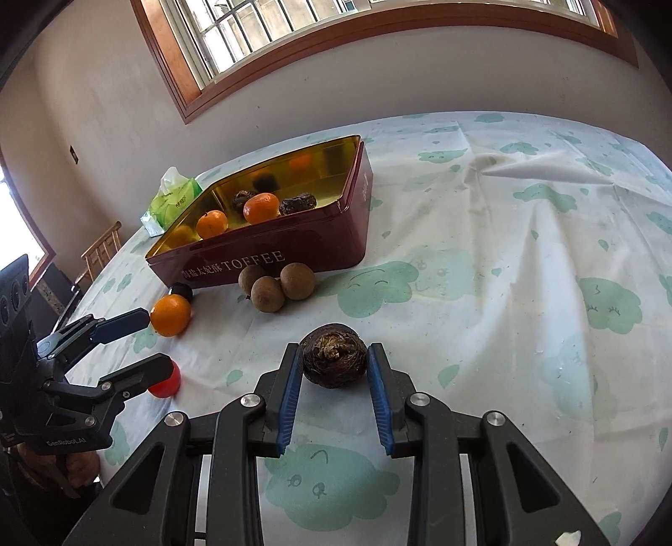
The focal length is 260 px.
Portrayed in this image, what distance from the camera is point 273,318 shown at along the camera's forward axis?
176mm

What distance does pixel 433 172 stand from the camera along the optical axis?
251 millimetres

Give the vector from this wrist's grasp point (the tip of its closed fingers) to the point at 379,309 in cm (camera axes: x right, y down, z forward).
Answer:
(2.5, -2.2, 2.3)

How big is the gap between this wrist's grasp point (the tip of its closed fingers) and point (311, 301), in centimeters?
5.5

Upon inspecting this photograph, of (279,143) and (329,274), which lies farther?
(279,143)

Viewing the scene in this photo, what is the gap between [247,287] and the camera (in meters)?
0.186

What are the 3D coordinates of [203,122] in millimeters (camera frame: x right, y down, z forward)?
(-505, -627, 751)

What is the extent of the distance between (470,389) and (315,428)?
77mm

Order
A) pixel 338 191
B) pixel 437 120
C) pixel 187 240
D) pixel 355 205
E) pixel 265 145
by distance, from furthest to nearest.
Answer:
pixel 265 145, pixel 437 120, pixel 187 240, pixel 338 191, pixel 355 205

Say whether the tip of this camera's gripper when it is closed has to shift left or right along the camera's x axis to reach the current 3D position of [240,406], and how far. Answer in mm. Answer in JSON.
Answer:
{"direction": "left", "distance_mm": 31}

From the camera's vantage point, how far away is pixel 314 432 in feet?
0.371

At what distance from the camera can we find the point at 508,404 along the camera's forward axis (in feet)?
0.288

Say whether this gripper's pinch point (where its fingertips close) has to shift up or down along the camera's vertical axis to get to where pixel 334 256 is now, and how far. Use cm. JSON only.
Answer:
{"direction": "up", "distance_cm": 5.7}

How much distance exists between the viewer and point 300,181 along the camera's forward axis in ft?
1.081

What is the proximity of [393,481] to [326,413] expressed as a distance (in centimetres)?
4.9

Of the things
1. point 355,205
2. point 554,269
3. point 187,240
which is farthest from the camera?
point 187,240

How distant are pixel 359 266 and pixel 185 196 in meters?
0.465

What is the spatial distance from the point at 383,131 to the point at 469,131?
0.166 m

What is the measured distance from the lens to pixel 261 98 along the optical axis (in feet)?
2.066

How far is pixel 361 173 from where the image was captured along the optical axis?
0.713 ft

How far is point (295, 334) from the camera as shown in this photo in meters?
0.160

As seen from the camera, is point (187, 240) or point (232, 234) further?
point (187, 240)

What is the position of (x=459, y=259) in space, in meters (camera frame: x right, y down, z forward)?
(0.083, -0.018, 0.158)

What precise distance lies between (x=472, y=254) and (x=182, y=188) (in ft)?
1.803

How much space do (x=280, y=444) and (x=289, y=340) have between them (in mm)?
95

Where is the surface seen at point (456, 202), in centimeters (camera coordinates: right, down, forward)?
(10.5, -7.2, 19.8)

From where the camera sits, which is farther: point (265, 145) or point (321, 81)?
point (265, 145)
